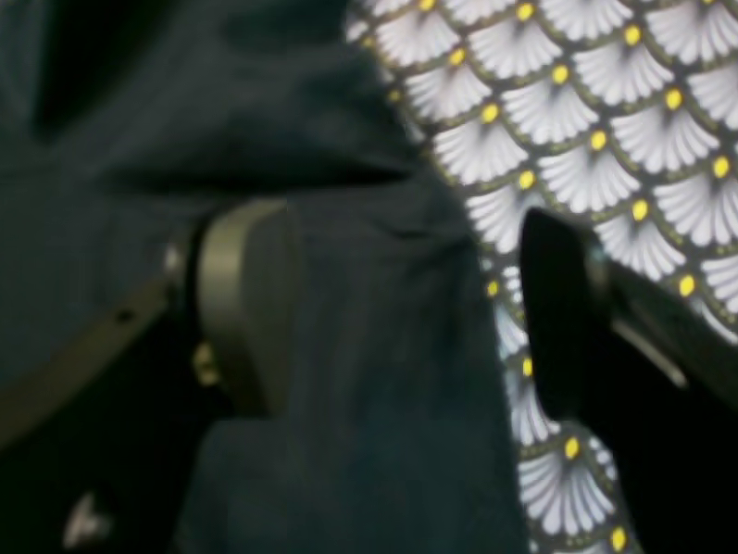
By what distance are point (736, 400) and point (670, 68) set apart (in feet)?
0.486

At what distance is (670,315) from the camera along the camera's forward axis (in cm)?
7.3

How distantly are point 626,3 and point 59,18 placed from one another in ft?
0.773

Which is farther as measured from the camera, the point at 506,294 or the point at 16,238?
the point at 16,238

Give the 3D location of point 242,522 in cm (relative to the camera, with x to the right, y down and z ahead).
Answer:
(-4.3, 8.4, 17.6)

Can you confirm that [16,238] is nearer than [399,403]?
No

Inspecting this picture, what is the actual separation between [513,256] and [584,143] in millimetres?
46

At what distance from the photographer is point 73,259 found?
0.715ft

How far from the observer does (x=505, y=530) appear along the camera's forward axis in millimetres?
154

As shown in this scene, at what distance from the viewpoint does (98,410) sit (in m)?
0.068

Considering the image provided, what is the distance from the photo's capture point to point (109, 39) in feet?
0.767

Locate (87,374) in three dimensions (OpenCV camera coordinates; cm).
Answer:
(-3.6, 1.3, 6.9)

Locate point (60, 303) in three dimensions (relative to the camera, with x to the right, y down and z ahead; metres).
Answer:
(-0.124, 0.011, 0.216)

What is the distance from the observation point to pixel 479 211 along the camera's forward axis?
17.5 cm

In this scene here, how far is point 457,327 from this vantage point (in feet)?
0.557

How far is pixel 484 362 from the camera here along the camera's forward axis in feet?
0.542

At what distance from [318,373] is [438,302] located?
49 mm

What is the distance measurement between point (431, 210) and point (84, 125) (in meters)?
0.159

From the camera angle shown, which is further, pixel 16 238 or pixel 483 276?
pixel 16 238

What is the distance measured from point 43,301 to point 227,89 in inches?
4.53

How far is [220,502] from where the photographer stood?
18.0 centimetres
